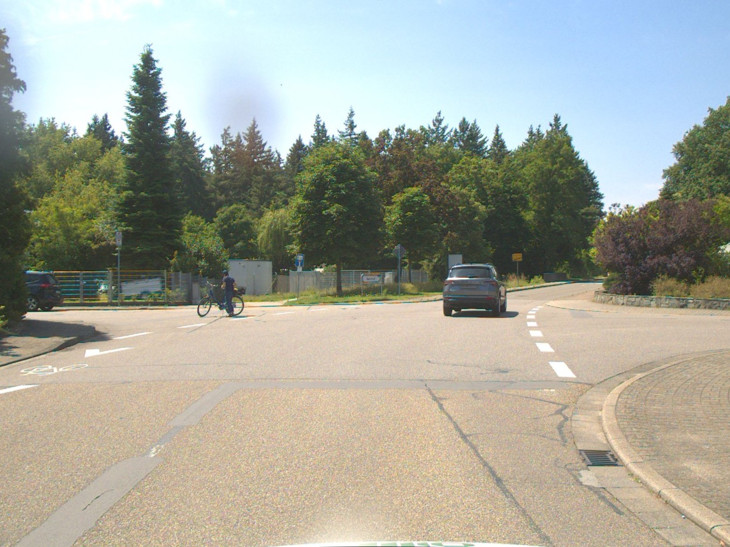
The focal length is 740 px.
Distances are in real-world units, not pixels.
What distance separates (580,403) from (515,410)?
1003 mm

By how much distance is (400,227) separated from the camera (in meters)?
50.1

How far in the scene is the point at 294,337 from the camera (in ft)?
52.9

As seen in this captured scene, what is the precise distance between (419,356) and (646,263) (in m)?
22.3

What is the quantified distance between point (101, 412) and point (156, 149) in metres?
35.9

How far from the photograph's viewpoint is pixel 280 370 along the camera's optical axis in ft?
36.7

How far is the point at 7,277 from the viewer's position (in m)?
17.9

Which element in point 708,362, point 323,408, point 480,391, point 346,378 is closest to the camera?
point 323,408

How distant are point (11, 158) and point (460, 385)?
16149 mm

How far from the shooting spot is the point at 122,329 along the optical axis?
20.4 meters

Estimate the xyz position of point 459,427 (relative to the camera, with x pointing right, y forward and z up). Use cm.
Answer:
(94, 735, -146)

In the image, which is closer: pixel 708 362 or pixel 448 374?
pixel 448 374

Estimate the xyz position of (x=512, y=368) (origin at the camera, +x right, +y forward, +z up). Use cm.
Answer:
(225, 1121, -138)

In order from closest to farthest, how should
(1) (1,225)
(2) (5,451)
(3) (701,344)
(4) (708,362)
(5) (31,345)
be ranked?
1. (2) (5,451)
2. (4) (708,362)
3. (3) (701,344)
4. (5) (31,345)
5. (1) (1,225)

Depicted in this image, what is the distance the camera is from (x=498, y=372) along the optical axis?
1081 cm

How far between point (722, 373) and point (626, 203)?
1275 inches

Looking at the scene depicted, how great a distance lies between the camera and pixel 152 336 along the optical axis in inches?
699

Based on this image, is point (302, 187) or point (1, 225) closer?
point (1, 225)

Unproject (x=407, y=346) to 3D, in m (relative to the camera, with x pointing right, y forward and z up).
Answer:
(0.81, 14.05, -1.33)

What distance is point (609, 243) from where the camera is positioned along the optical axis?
33.7 meters

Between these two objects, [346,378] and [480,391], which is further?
[346,378]

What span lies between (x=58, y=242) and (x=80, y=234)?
1.91m

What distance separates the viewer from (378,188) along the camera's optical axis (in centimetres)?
5622
